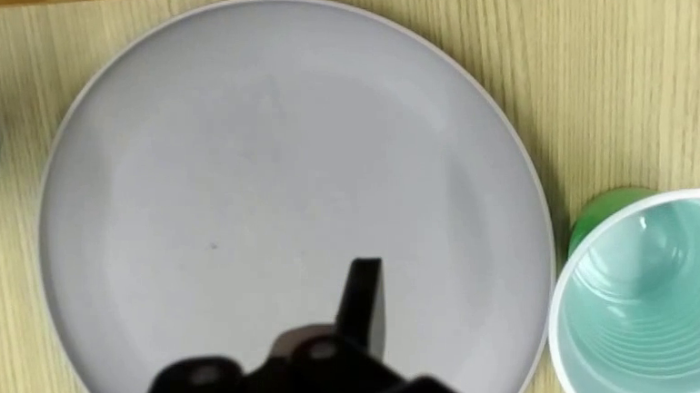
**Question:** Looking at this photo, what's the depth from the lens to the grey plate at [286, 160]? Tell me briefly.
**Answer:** The camera is 342 millimeters from the grey plate at [286, 160].

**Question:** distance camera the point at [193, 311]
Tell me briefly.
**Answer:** About 367 millimeters.

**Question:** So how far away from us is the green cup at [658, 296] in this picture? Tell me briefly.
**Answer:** Around 306 millimeters.

